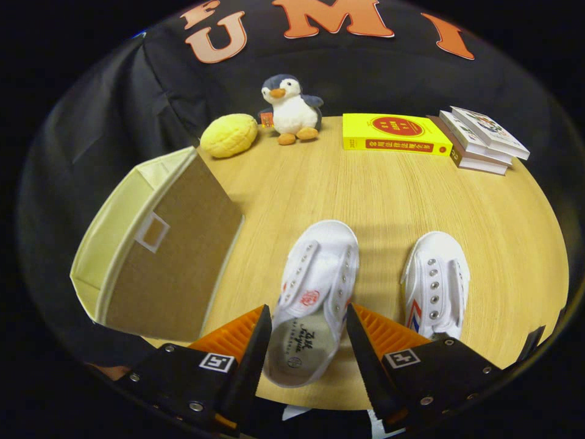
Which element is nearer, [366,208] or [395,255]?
[395,255]

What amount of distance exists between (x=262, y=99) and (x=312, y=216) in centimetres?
68.5

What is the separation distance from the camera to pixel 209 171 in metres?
0.27

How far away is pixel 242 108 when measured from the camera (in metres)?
0.76

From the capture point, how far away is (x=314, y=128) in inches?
18.49

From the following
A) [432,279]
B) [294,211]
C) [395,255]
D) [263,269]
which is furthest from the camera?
[294,211]

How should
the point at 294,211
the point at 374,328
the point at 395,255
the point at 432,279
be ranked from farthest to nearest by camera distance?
the point at 294,211 > the point at 395,255 > the point at 432,279 > the point at 374,328

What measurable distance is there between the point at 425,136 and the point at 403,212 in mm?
258

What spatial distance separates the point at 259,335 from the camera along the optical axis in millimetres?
100

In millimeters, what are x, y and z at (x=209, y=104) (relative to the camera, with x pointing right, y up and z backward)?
(-419, 650, -769)

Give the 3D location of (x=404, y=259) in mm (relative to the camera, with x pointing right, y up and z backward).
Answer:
(152, -62, -238)

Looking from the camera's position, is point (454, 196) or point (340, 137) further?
point (340, 137)

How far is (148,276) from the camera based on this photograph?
0.529 ft

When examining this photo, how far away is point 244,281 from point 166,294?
124mm

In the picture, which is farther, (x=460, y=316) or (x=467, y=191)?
(x=467, y=191)

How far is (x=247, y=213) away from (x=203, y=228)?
122mm

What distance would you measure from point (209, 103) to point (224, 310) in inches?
39.58

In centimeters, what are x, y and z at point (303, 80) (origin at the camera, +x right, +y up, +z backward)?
(2.6, 57.9, -55.3)

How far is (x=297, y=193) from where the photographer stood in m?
0.38

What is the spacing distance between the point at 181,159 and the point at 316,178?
255mm

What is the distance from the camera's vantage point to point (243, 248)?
0.32 meters

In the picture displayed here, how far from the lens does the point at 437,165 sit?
334 millimetres

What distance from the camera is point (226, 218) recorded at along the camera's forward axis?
0.32 meters
